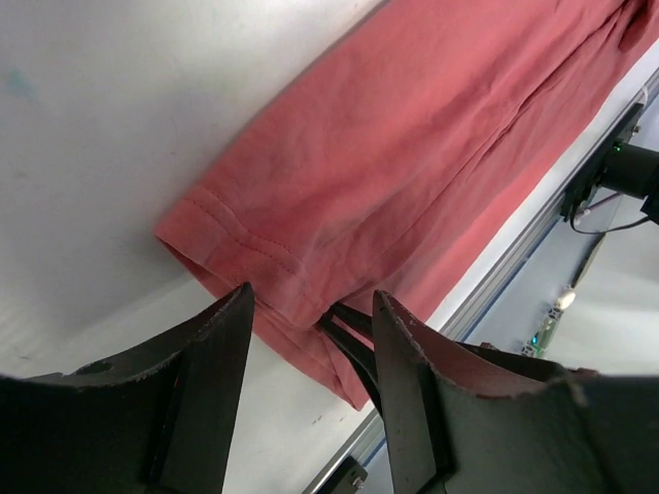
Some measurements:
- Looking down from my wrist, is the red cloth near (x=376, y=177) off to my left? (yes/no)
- no
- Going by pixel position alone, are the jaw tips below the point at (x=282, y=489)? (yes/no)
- no
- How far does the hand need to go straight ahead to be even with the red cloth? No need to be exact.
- 7 centimeters
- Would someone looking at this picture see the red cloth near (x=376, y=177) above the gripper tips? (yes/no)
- yes
